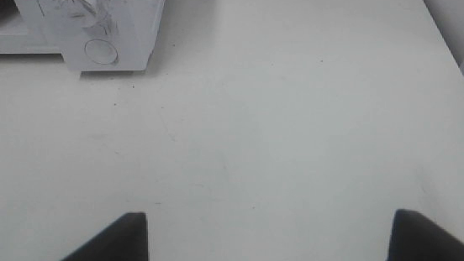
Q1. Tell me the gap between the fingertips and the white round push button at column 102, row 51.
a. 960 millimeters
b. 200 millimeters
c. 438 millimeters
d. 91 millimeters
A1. c

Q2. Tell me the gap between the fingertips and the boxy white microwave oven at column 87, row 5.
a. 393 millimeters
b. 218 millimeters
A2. a

